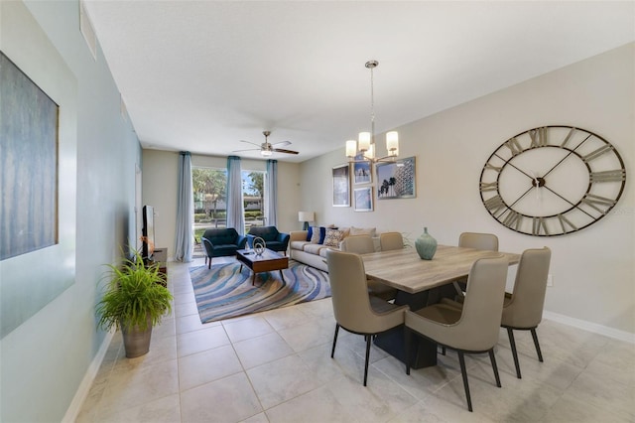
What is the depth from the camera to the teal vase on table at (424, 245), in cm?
231.4
